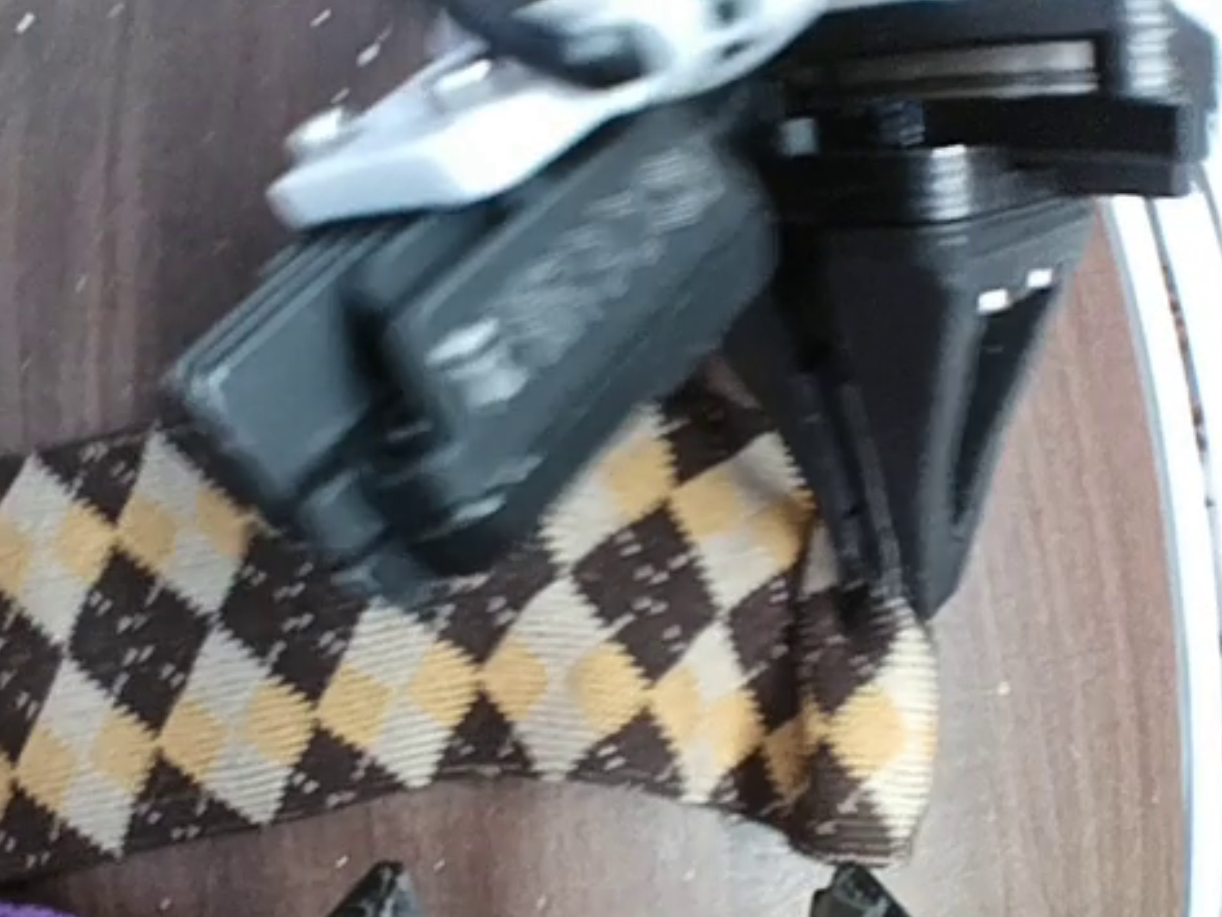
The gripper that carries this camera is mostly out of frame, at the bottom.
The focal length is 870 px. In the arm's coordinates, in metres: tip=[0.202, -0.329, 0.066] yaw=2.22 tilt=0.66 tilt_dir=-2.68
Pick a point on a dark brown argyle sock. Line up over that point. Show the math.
Dark brown argyle sock: pixel (63, 662)
Going straight down, the gripper lands at: (572, 816)
Error right in the picture ≈ -0.094 m
Error up in the picture ≈ 0.024 m
Picture right, in the arm's axes = (cos(yaw), sin(yaw)) = (cos(2.22), sin(2.22)) = (-0.605, 0.797)
Picture up, in the arm's axes = (-sin(yaw), cos(yaw)) = (-0.797, -0.605)
Move = error right × picture right + error up × picture up = -0.094 × (-0.605, 0.797) + 0.024 × (-0.797, -0.605) = (0.038, -0.089) m
Goal = tip + move = (0.202, -0.329) + (0.038, -0.089) = (0.240, -0.418) m
Length of the move = √(0.038² + (-0.089)²) = 0.097 m
Already lined up (within 0.02 m)? 0.097 ≥ 0.02, so no
